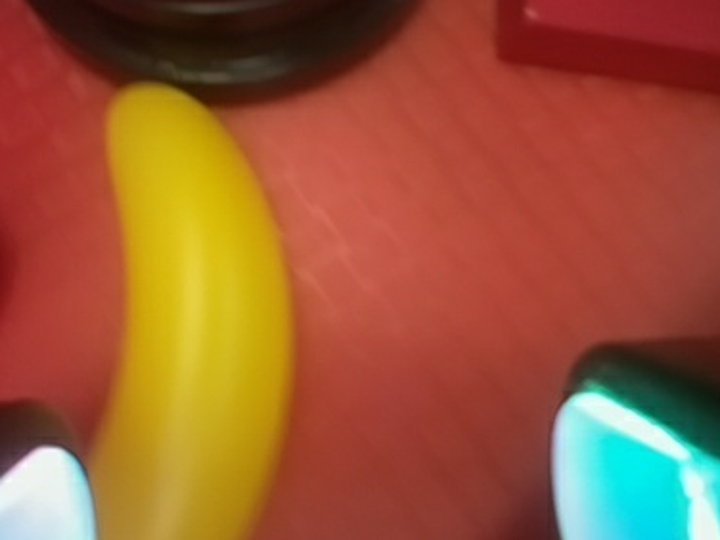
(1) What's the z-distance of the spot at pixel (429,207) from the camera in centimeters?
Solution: 12.8 centimetres
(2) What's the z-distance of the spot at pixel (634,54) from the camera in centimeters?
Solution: 12.4 centimetres
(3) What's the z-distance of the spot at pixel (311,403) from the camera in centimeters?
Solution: 12.3 centimetres
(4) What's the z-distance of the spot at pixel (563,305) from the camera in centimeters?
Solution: 12.9 centimetres
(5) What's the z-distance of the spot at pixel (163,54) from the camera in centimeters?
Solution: 11.2 centimetres
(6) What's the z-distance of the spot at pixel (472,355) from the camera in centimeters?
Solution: 12.6 centimetres
